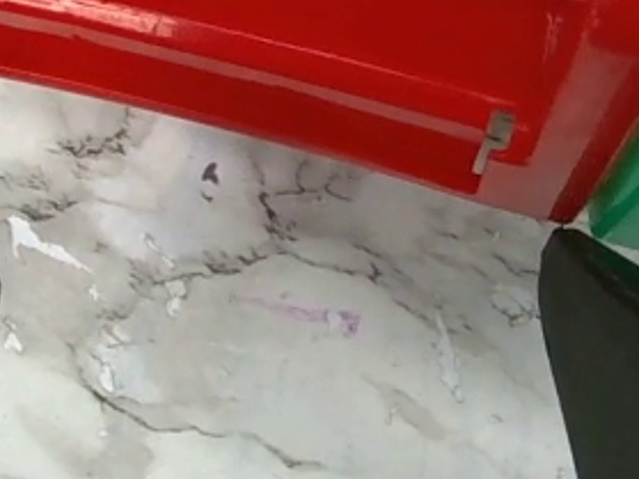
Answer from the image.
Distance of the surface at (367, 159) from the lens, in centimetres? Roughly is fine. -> Approx. 14 cm
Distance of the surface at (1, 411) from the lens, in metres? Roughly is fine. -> Approx. 0.23 m
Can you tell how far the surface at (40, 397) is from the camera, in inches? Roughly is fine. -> Approx. 9 in
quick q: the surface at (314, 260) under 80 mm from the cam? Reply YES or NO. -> NO
